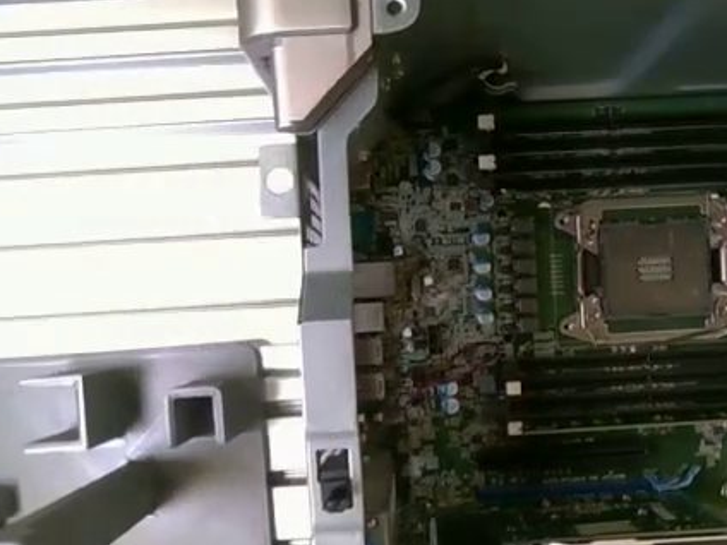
Operator: Give me the depth of the spot at pixel [84, 479]. (in centimetres)
Robot: 37.9 centimetres
Operator: Where in the image do you see a green board, and how far from the camera (in centimetres)?
Robot: [446, 221], 35.7 centimetres
Operator: I want to know how far the spot at pixel [177, 408] is from the spot at pixel [657, 180]. (in centimetres)
Robot: 27.5 centimetres
